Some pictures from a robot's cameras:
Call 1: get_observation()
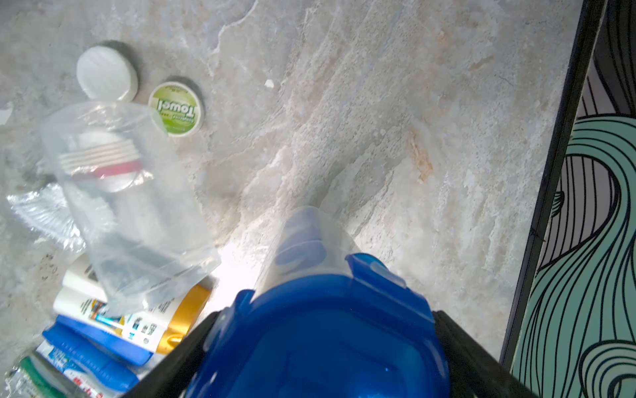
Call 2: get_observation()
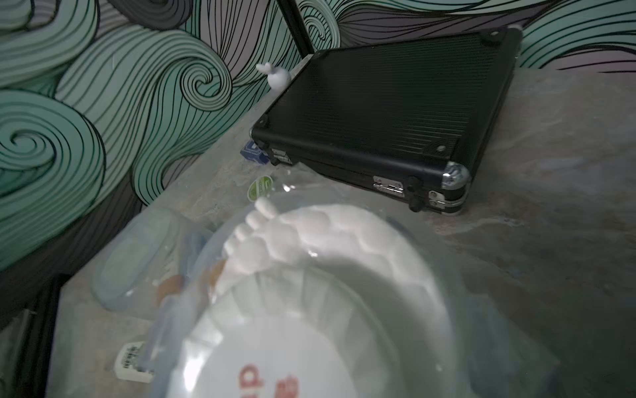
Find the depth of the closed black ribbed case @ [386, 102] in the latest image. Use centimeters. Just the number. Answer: 24.8
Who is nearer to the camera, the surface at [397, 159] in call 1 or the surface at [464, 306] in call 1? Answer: surface at [397, 159] in call 1
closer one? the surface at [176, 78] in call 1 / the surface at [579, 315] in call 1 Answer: surface at [176, 78] in call 1
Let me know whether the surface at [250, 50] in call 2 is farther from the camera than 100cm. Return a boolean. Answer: False
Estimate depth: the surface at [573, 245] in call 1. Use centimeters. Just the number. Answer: 27.8
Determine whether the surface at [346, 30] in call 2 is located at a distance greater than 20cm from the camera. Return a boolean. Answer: True
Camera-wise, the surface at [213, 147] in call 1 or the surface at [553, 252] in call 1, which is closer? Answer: surface at [213, 147] in call 1
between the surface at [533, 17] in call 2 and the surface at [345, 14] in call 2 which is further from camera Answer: surface at [345, 14] in call 2
